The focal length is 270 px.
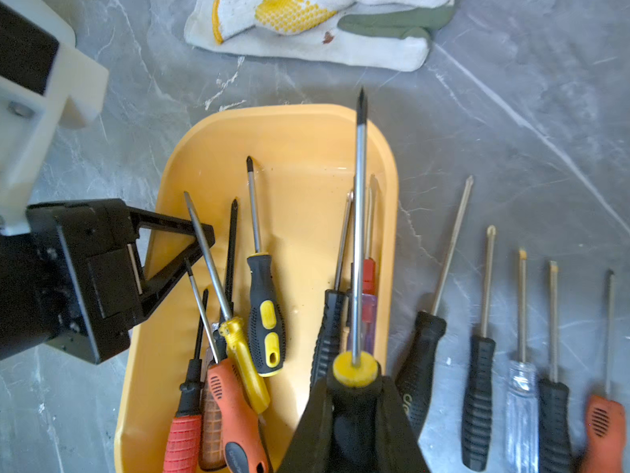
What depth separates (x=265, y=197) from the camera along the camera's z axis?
241 mm

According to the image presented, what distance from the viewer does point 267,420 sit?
0.215m

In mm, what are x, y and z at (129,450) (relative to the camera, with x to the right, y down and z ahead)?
(-114, 124, 180)

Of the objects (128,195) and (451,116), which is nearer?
(451,116)

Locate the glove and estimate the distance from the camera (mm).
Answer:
[308, 34], 242 mm

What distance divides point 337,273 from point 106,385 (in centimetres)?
24.5

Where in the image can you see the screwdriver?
[357,226]

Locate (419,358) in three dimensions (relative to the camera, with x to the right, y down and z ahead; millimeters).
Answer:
(69, 74, 169)

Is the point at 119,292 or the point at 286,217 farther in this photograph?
the point at 286,217

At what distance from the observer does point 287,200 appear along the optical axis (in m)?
0.234

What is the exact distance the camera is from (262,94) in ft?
0.851

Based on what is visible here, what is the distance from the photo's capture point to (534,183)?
0.575 feet

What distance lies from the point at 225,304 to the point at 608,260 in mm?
266

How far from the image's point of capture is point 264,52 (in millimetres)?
257

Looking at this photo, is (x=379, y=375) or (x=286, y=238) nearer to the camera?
(x=379, y=375)

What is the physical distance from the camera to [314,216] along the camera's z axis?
0.225m

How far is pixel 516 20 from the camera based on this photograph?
193 millimetres

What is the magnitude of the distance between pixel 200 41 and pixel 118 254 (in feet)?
0.748

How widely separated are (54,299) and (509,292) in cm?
25.8
